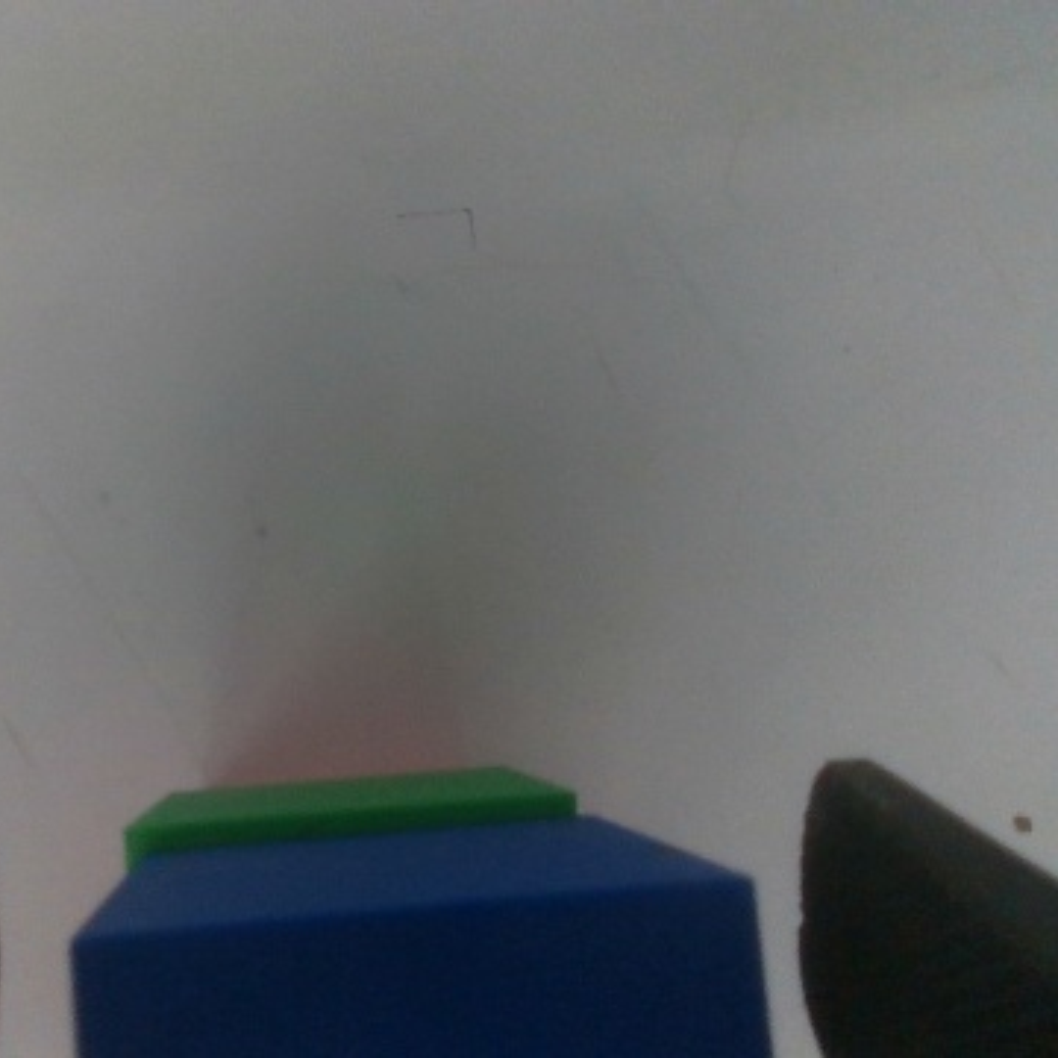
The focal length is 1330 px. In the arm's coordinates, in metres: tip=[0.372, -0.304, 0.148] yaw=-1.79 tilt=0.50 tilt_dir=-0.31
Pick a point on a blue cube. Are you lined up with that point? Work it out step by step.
Blue cube: pixel (418, 947)
Where the gripper would land: (368, 780)
Gap right in the picture: about 0.001 m
Gap up in the picture: about -0.011 m
Picture right, in the arm's axes = (cos(yaw), sin(yaw)) = (cos(-1.79), sin(-1.79)) = (-0.217, -0.976)
Picture up, in the arm's axes = (-sin(yaw), cos(yaw)) = (0.976, -0.217)
Move = gap right * picture right + gap up * picture up = 0.001 * (-0.217, -0.976) + (-0.011) * (0.976, -0.217) = (-0.011, 0.001) m
New position = tip + move = (0.372, -0.304) + (-0.011, 0.001) = (0.361, -0.303) m
Distance to move = sqrt((-0.011)^2 + 0.001^2) = 0.011 m
Lined up (within 0.02 m)? 0.011 < 0.02, so yes
